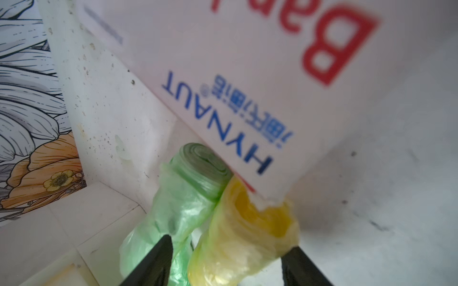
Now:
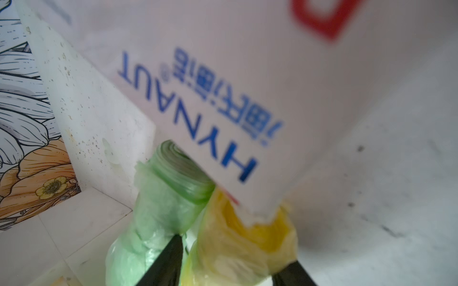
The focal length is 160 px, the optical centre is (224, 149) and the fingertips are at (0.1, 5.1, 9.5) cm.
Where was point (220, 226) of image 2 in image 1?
[233, 216]
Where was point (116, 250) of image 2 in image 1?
[132, 241]
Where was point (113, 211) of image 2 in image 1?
[121, 204]
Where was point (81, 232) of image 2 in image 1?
[89, 223]
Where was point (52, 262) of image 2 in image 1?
[63, 250]
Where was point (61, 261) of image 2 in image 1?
[73, 249]
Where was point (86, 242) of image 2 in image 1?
[95, 232]
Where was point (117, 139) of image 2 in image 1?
[131, 136]
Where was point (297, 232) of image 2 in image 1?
[299, 223]
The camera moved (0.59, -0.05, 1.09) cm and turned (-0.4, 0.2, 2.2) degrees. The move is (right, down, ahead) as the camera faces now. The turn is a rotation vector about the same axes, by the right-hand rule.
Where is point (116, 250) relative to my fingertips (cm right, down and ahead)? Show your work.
Same point in image 1: (132, 241)
Lens distortion: small
Corrected for the turn = (132, 241) rotated by (0.4, -0.2, -2.2) degrees = (135, 243)
Disparity in x = 135 - 116 = 19 px
Pixels from centre = 135 - 224 = -89 px
Depth = (focal length * move right - pixels from centre * move ahead) / disparity = (160 * 0.59 - (-89) * 1.09) / 19 = (94.4 - (-97.01)) / 19 = 191.41 / 19 = 10.1 cm
Right of the camera ≈ -6.9 cm
Down from the camera ≈ 6.0 cm
Offset = (right, down, depth) - fingertips = (-6.9, 6.0, 10.1) - (0.1, 5.1, 9.5) = (-7.0, 0.9, 0.6) cm
Between the fingers? no
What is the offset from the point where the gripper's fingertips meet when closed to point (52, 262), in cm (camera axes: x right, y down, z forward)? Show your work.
Same point in image 1: (63, 250)
Lens distortion: small
Corrected for the turn = (63, 250) rotated by (0.4, -0.2, -2.2) degrees = (67, 255)
Disparity in x = 67 - 52 = 15 px
Pixels from centre = 67 - 224 = -157 px
Depth = (focal length * move right - pixels from centre * move ahead) / disparity = (160 * 0.59 - (-157) * 1.09) / 15 = (94.4 - (-171.13)) / 15 = 265.53 / 15 = 17.7 cm
Right of the camera ≈ -19.2 cm
Down from the camera ≈ 11.7 cm
Offset = (right, down, depth) - fingertips = (-19.2, 11.7, 17.7) - (0.1, 5.1, 9.5) = (-19.3, 6.6, 8.2) cm
Between the fingers? no
